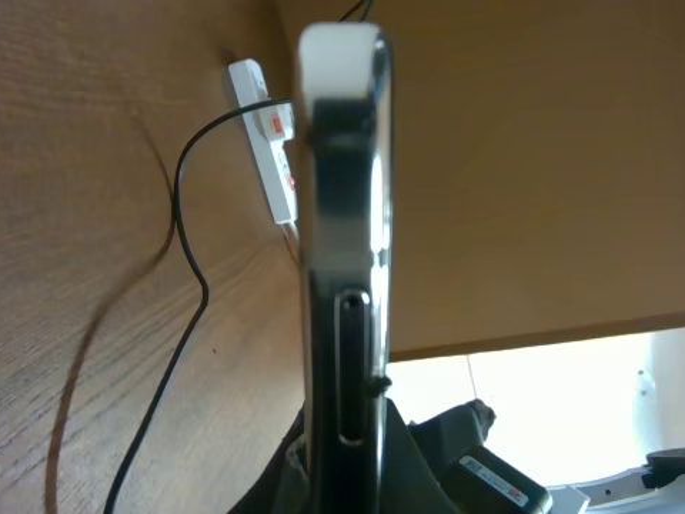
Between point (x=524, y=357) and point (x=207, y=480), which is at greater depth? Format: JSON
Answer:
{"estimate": "point (x=524, y=357)"}
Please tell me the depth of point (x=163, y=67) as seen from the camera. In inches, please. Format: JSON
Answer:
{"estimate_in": 16}
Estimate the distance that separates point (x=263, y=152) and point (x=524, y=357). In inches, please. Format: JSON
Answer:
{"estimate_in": 98}
